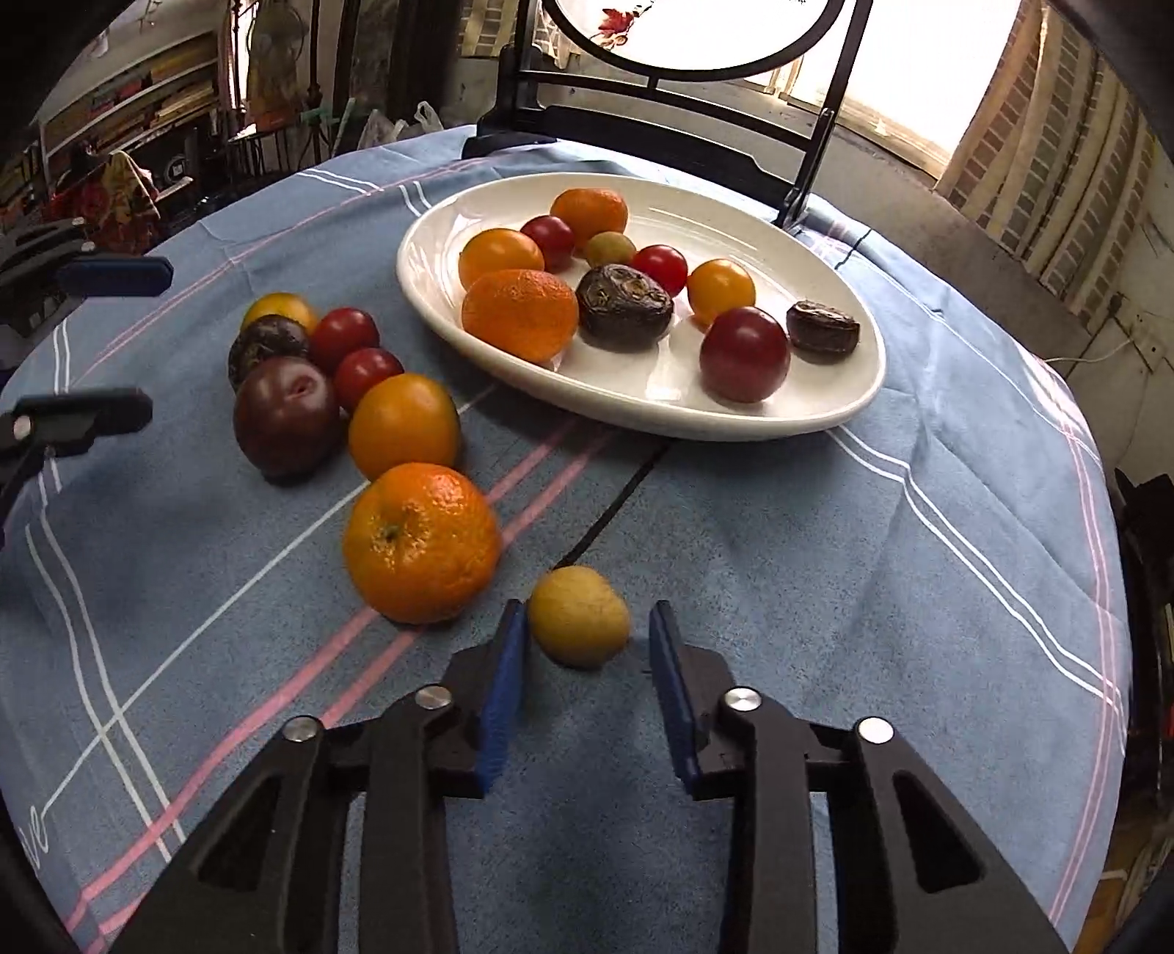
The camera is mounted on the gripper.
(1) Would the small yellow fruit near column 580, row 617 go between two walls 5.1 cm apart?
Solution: Yes
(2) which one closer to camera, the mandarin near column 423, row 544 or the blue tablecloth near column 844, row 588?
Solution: The mandarin
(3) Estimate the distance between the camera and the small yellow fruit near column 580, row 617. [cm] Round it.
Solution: About 11 cm
